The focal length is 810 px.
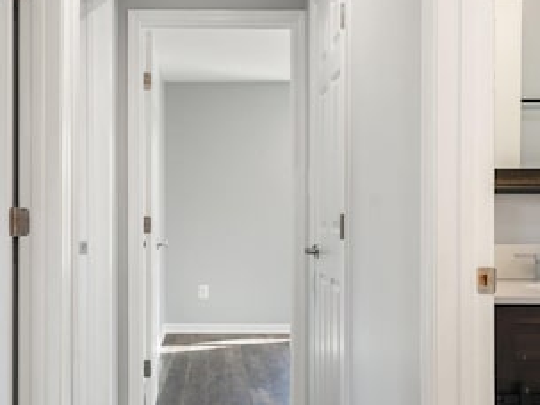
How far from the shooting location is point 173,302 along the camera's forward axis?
25.0ft

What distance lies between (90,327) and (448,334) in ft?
7.26

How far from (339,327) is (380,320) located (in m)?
0.80

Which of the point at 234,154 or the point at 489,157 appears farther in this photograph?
the point at 234,154

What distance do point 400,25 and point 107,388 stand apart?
92.2 inches

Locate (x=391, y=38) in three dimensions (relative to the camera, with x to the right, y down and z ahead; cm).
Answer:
(34, -45, 226)

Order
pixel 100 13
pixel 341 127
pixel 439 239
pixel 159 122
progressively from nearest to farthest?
1. pixel 439 239
2. pixel 341 127
3. pixel 100 13
4. pixel 159 122

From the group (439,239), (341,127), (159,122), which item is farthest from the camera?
(159,122)

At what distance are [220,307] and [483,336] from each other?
6.01 metres

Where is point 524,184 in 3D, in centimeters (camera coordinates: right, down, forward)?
(76, -5, 245)

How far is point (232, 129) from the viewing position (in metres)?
7.68

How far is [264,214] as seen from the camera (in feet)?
25.3

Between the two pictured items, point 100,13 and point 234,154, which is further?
point 234,154

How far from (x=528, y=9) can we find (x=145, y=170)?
226cm

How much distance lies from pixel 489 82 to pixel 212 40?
435 centimetres

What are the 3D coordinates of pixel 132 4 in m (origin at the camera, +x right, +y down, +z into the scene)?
(-0.71, -1.03, 4.18)

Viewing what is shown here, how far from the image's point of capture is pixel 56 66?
254 cm

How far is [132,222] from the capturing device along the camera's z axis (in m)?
4.10

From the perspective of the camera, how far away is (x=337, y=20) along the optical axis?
3.33 m

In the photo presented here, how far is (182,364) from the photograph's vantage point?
594cm

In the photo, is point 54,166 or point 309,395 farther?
point 309,395

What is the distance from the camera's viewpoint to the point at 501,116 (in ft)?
8.21

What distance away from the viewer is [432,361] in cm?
177
